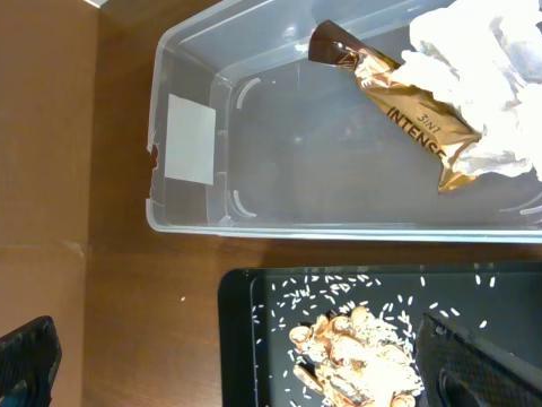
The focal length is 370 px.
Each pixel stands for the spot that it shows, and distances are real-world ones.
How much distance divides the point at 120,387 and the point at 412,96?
50.4cm

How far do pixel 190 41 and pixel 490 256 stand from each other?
30.2cm

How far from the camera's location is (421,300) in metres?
0.29

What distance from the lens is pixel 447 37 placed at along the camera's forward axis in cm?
25.8

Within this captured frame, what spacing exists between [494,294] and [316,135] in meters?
0.19

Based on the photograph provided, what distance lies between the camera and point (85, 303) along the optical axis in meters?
0.55

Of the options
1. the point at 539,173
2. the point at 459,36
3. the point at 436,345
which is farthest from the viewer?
the point at 459,36

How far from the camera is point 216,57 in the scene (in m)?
0.37

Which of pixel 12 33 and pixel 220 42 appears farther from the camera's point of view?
pixel 12 33

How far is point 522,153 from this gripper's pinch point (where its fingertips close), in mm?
203

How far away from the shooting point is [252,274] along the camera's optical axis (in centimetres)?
36.5

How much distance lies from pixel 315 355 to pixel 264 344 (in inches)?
2.30

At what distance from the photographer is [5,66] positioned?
486 millimetres

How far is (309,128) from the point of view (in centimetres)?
34.9

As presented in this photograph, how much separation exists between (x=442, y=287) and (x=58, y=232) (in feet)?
1.69

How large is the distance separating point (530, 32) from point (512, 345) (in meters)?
0.20

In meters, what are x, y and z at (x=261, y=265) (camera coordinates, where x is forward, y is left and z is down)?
(0.374, 0.011, 0.063)

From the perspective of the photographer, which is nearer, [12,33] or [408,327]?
[408,327]

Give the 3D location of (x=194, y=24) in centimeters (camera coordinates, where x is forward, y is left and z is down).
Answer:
(31.7, 6.7, -15.7)

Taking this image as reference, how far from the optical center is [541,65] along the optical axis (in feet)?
0.78

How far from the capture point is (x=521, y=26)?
240 mm

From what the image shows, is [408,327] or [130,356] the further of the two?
[130,356]

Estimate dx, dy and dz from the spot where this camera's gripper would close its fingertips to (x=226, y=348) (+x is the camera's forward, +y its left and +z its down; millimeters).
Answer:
(248, 34, 103)

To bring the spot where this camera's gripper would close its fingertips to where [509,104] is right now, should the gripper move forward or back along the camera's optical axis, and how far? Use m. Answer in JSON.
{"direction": "forward", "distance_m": 0.135}

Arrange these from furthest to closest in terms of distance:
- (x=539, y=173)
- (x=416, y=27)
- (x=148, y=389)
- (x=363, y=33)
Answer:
(x=148, y=389) → (x=363, y=33) → (x=416, y=27) → (x=539, y=173)

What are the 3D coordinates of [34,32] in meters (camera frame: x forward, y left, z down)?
(0.524, 0.359, -0.260)

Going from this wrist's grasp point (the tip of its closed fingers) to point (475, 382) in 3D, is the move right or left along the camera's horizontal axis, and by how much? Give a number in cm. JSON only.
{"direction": "right", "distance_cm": 5.0}
